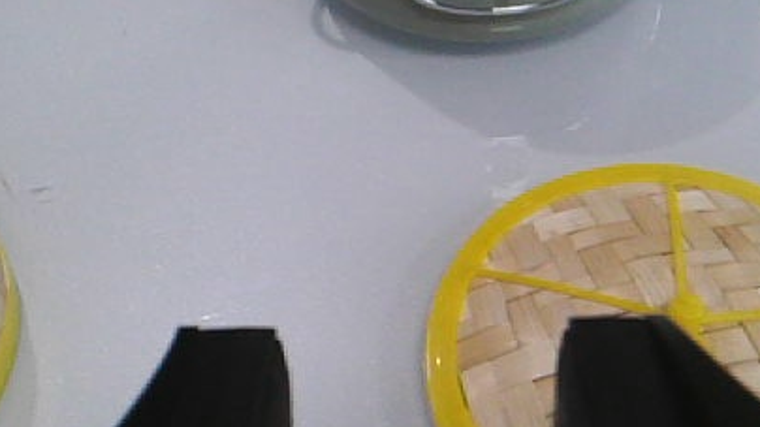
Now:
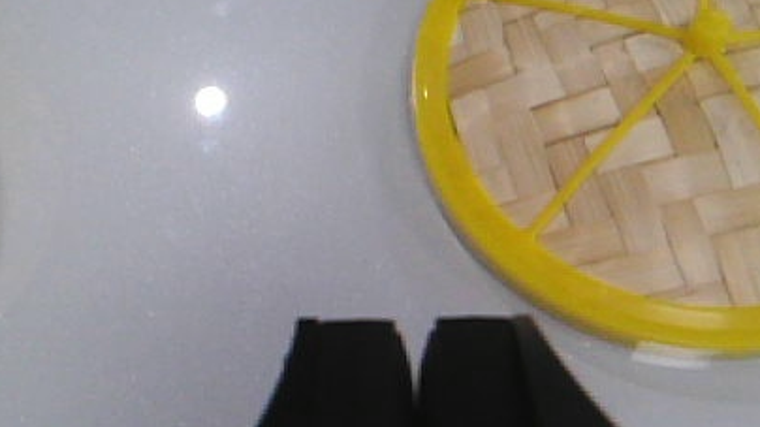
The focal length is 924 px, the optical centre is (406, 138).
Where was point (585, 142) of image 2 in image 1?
hidden
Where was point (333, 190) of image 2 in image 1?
out of view
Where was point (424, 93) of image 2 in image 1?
[437, 364]
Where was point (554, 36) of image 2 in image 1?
[551, 313]
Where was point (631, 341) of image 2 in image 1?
out of view
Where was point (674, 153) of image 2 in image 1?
hidden
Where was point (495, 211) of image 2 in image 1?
out of view
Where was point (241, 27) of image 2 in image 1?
[273, 301]
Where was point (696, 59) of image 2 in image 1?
hidden
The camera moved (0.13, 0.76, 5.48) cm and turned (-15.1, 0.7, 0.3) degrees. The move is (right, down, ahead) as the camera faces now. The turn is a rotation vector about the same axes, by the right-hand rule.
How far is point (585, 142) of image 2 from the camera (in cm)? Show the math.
Match in image 1: hidden, so can't triangulate
Depth by eye: about 34.0 cm
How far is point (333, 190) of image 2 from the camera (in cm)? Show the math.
Match in image 1: out of view, so can't triangulate
Depth by eye: about 37.1 cm
